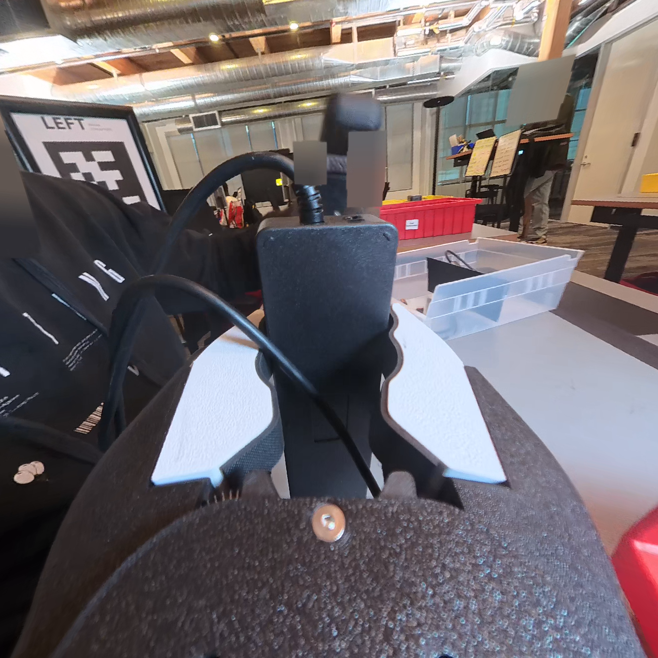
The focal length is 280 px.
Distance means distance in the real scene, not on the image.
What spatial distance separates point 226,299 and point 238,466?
18.82 inches

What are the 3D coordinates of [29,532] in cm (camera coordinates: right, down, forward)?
(-20.5, 13.9, 18.9)

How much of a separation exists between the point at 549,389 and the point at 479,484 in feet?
1.125

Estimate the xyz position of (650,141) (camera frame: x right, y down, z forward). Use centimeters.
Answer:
(401.8, -234.0, 344.8)

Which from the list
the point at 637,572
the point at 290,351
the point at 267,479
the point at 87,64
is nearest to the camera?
the point at 267,479

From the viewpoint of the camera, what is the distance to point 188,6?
261.2 cm

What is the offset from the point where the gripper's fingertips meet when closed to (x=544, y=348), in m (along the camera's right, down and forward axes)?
(0.306, 0.036, 0.247)

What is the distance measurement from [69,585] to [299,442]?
86mm

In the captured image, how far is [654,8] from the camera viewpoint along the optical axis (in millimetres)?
3254

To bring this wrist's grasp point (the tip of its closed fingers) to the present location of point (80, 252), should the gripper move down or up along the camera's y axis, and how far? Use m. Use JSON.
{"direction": "up", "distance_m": 0.076}

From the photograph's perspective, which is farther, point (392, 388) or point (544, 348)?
point (544, 348)

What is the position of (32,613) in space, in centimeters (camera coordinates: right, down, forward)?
(-4.6, 4.4, 4.3)

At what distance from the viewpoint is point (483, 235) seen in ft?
2.867

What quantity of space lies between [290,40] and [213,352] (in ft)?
20.423

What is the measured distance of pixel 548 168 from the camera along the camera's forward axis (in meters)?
2.887

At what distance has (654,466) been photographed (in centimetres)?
22.7

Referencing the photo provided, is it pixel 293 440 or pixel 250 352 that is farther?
pixel 293 440

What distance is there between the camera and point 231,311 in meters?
0.091

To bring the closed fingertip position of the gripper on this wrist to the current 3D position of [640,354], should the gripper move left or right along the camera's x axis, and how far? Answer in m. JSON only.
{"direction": "right", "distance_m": 0.402}

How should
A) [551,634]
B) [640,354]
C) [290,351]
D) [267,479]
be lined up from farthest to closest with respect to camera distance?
[640,354]
[290,351]
[267,479]
[551,634]

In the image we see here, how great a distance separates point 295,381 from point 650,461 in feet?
1.059

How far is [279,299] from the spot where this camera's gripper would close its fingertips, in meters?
0.052

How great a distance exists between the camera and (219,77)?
4.573 meters

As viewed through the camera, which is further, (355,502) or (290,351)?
(290,351)

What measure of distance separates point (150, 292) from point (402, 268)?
55.3 centimetres

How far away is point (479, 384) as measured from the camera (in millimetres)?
84

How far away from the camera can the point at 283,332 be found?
0.102m
